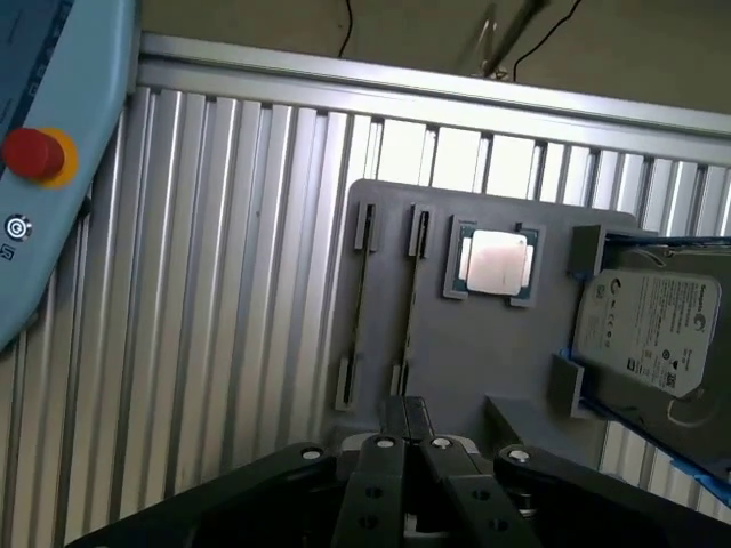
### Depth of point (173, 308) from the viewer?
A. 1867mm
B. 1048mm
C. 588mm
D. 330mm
D. 330mm

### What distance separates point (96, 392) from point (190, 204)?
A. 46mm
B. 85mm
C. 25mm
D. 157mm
D. 157mm

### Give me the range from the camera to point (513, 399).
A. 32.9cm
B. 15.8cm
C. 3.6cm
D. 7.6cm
A. 32.9cm

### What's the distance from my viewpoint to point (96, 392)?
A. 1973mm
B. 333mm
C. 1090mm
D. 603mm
B. 333mm

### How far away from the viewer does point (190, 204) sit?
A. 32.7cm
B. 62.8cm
A. 32.7cm

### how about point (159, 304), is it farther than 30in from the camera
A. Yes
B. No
B. No

